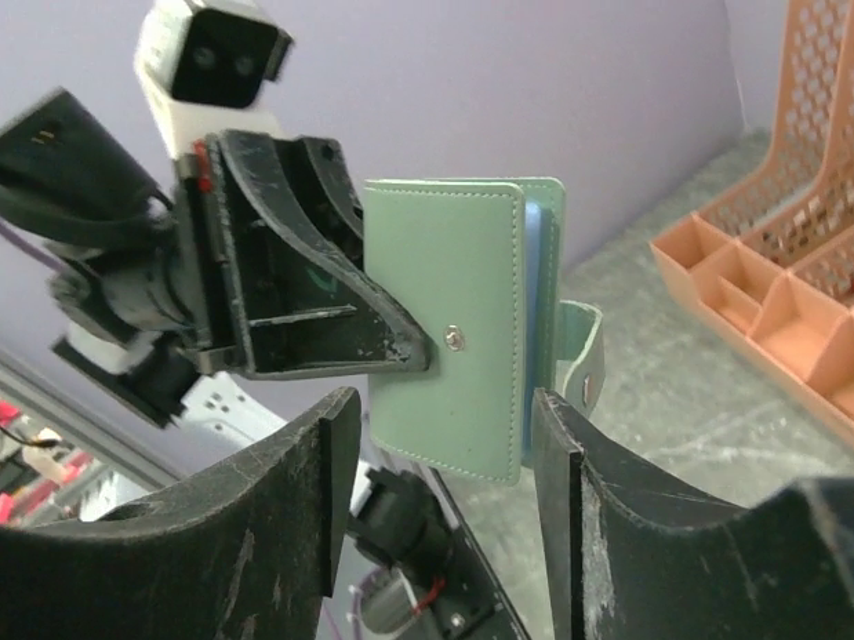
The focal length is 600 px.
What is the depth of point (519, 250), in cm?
18.4
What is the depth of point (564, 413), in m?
0.12
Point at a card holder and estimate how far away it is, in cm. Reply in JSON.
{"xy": [443, 224], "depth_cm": 19.9}
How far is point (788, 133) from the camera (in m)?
0.70
